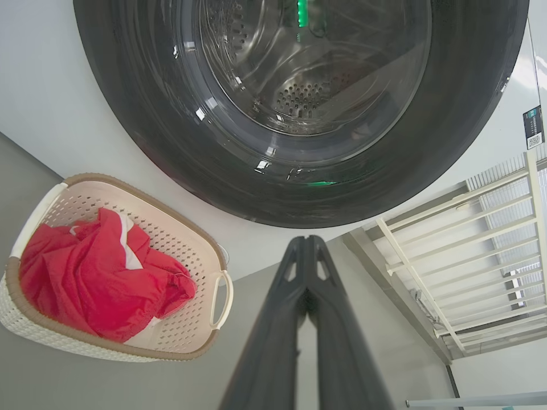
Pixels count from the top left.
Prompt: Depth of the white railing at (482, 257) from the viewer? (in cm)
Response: 173.5 centimeters

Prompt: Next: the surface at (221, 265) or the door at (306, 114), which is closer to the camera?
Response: The door at (306, 114)

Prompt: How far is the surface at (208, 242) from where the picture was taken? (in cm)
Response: 53.7 centimeters

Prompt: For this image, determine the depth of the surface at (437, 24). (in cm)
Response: 27.3 centimeters

